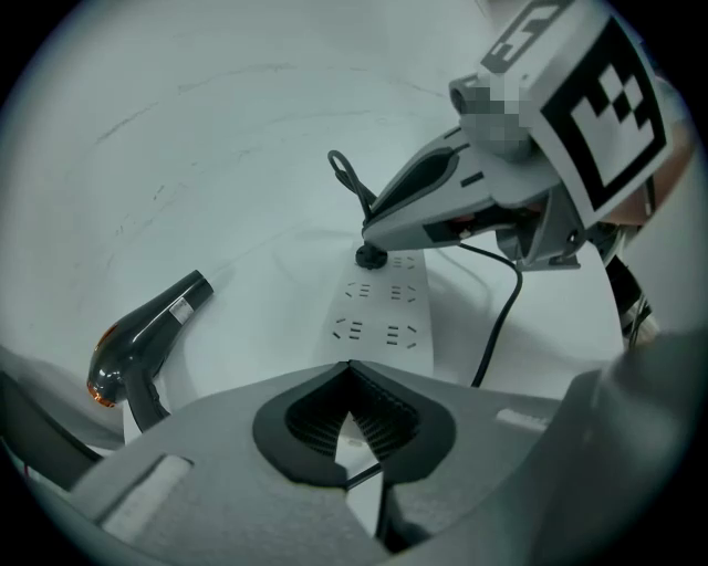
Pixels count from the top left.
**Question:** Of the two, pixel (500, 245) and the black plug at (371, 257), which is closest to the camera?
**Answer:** pixel (500, 245)

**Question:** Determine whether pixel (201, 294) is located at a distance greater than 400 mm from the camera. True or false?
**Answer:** false

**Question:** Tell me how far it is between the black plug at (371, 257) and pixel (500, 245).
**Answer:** 11.6 cm

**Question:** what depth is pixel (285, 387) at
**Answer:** 7.2 cm

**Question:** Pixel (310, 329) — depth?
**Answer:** 16.9 cm

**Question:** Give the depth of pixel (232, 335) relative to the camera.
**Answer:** 17.1 cm

